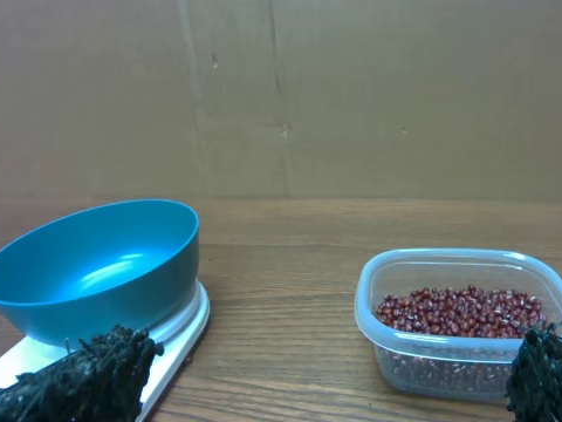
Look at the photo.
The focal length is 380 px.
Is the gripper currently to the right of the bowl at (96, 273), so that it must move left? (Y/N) Y
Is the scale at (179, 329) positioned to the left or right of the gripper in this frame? The lateral correction needed for the scale at (179, 329) is to the left.
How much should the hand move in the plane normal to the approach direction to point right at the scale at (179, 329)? The in-plane displacement from the gripper axis to the scale at (179, 329) amounts to 5.5 in left and 6.4 in down.
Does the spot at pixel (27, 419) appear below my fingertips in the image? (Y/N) Y.
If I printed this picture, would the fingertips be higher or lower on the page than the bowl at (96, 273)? The fingertips are lower in the picture.
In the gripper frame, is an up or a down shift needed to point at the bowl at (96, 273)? In the gripper's own frame, the vertical direction toward the bowl at (96, 273) is down.
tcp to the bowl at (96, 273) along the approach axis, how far In the pointing direction, the distance still to close between the jaws and the bowl at (96, 273) is 9.7 in.
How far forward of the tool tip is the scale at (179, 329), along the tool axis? The approach depth from the fingertips to the scale at (179, 329) is about 7.3 in.
